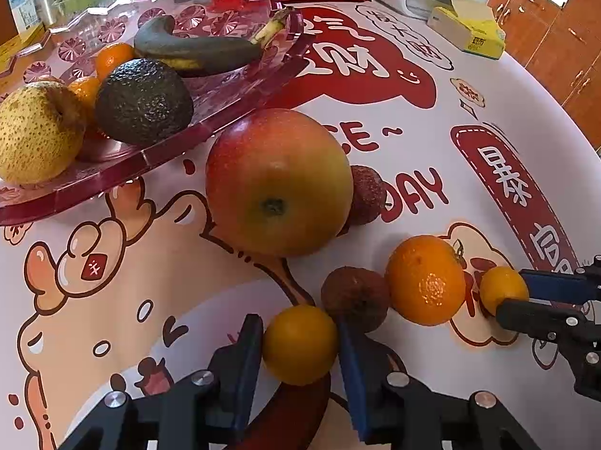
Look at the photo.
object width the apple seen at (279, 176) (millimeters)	64
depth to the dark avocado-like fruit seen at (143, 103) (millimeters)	127
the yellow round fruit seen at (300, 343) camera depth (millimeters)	109
